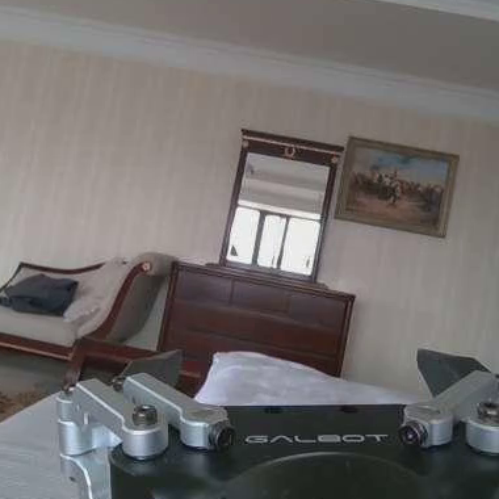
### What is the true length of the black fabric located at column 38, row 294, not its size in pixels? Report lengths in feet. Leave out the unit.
1.4

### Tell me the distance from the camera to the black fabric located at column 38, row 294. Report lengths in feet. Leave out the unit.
10.4

